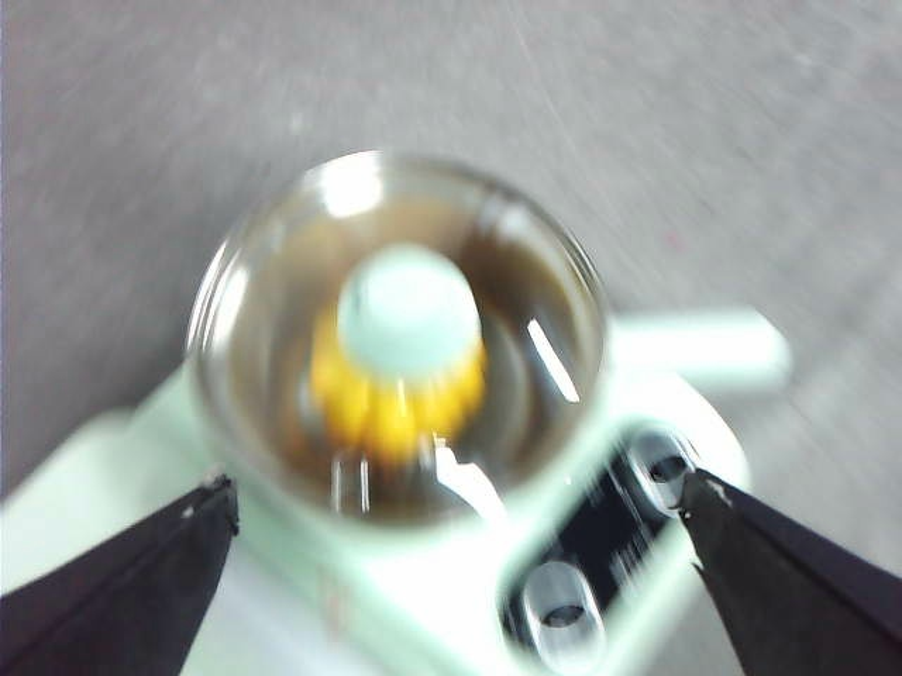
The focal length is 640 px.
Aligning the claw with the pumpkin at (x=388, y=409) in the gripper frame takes 2.8 centimeters left and 3.7 centimeters down.
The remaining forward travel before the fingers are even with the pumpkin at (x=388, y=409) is 10.8 centimeters.
